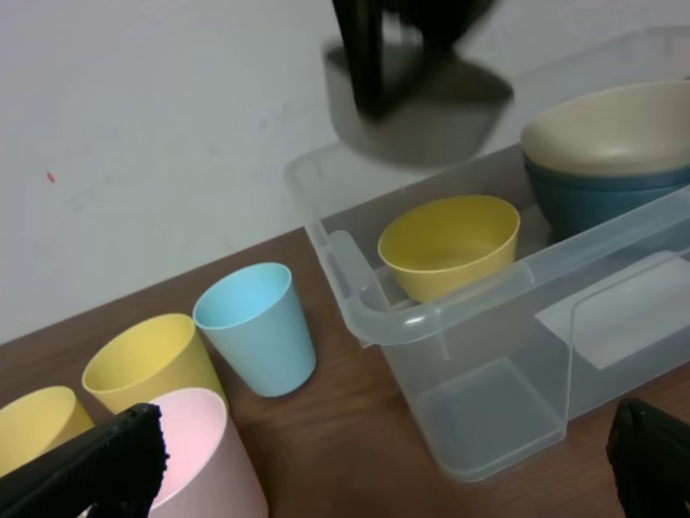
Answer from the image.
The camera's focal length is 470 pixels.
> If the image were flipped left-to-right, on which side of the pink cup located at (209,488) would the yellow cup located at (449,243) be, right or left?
left
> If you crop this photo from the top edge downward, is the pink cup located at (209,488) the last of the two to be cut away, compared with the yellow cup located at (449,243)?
yes
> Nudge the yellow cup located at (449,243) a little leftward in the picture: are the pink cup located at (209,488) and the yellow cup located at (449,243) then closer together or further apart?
closer together
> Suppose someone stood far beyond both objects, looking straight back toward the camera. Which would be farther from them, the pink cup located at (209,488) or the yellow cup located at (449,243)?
the pink cup
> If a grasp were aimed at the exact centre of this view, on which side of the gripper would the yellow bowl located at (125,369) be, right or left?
left
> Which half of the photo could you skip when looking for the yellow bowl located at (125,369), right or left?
right
